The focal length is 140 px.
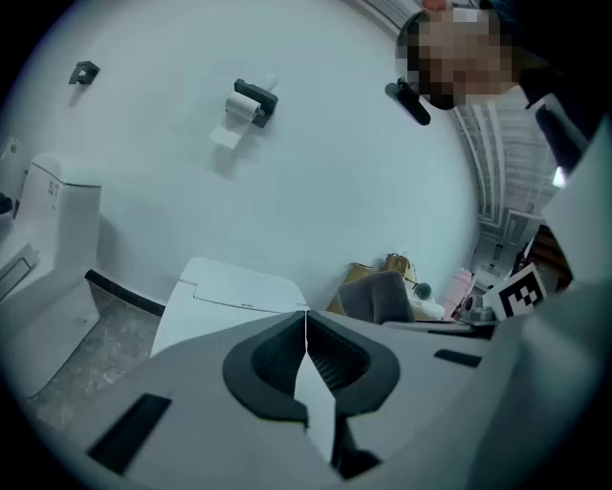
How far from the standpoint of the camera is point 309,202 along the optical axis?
0.623 m

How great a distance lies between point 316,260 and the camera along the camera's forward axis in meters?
0.727

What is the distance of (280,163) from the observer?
0.533m

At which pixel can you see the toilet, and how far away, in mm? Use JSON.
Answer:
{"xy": [230, 292], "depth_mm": 355}

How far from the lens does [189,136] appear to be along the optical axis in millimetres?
382

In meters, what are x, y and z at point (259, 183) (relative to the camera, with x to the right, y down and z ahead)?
(-0.184, -0.240, 0.533)

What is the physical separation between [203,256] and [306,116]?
0.740m

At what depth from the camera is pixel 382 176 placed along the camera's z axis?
0.703 metres

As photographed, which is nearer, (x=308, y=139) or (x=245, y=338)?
(x=245, y=338)

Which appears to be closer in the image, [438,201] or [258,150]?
[258,150]

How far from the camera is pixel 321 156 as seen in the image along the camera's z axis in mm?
575

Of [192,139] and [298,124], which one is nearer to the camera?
[192,139]

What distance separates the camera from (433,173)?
85.0cm

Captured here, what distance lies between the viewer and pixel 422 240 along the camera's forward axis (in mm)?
1016

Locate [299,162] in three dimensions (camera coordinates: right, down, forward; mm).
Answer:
(-26, -341, 555)

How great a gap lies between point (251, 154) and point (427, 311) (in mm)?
924

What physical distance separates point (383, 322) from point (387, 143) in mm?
907

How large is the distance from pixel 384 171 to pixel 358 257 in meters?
0.517

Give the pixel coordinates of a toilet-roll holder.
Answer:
(269, 100)
